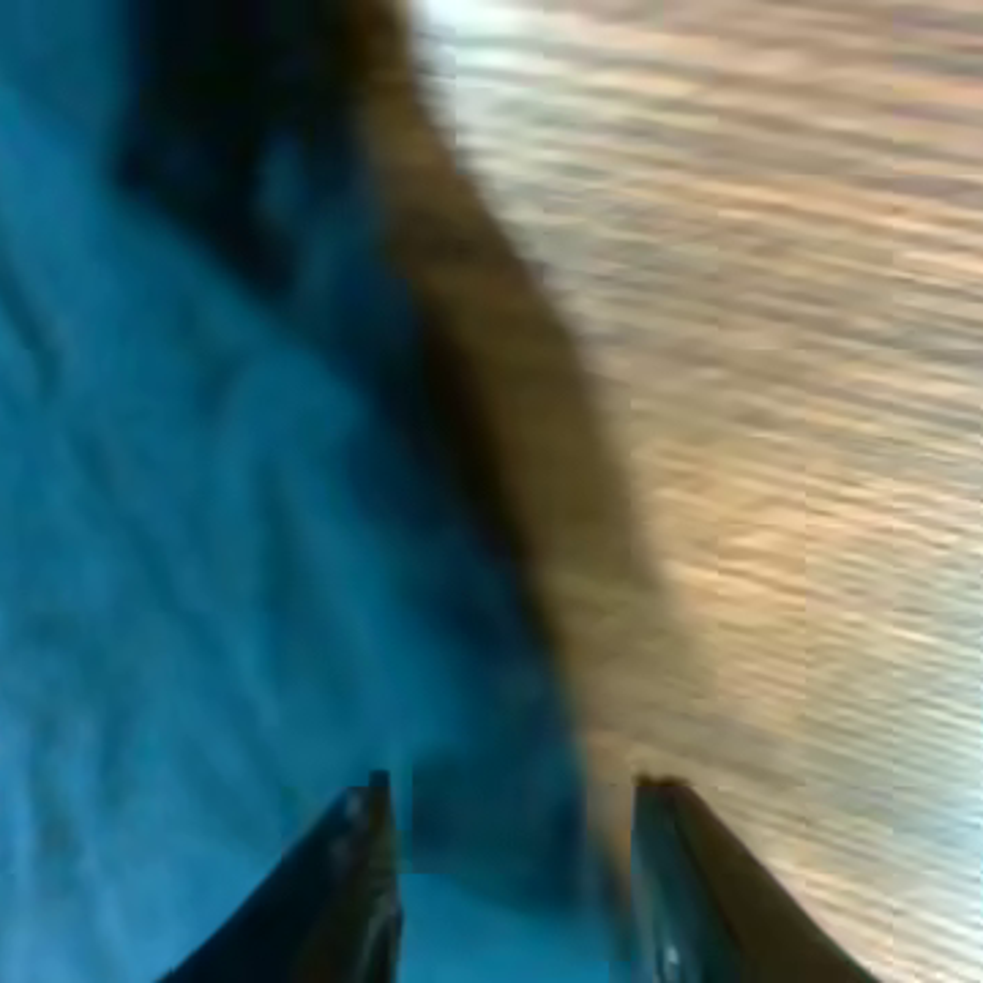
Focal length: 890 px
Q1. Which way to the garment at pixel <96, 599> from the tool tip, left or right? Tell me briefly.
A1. Hmm, left.

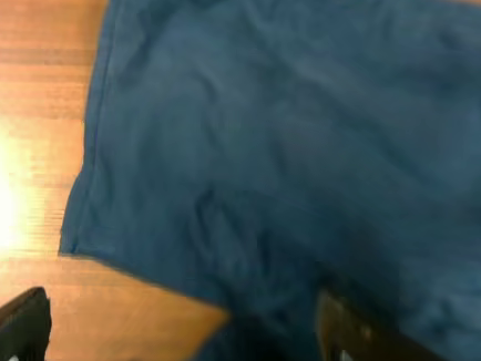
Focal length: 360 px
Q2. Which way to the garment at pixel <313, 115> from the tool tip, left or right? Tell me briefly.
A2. Hmm, right.

